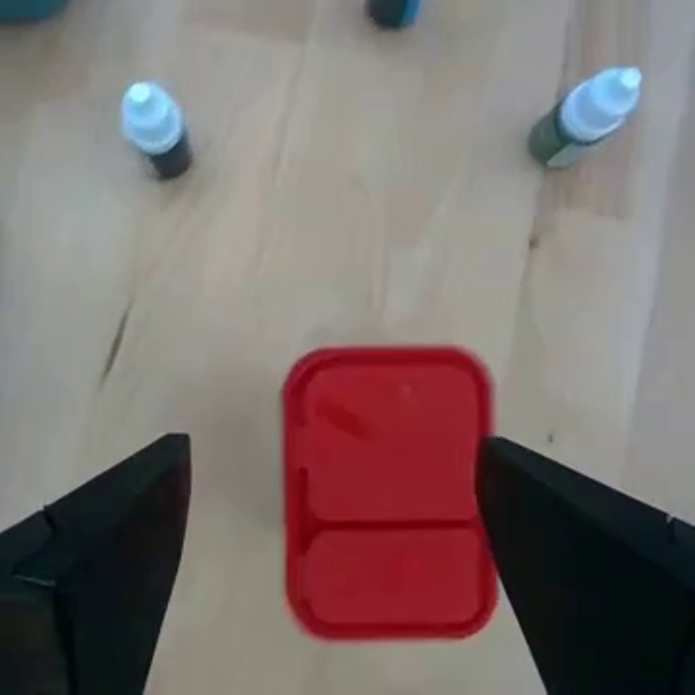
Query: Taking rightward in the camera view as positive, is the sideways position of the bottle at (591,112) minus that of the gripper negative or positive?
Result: Positive.
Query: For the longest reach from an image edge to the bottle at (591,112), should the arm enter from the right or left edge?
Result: Left.
